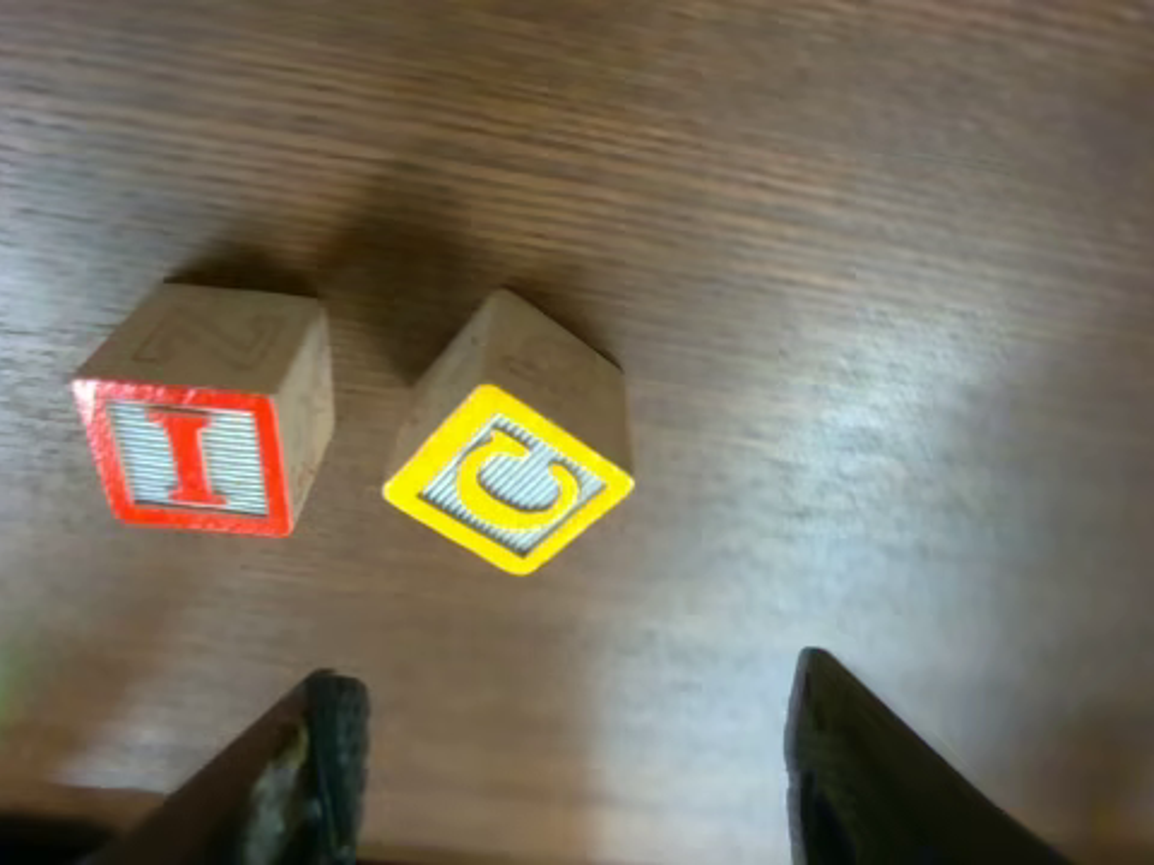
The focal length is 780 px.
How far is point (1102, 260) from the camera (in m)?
0.130
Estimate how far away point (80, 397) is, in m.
0.115
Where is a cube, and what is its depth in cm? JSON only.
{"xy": [513, 452], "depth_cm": 11.8}
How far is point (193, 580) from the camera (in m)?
0.184
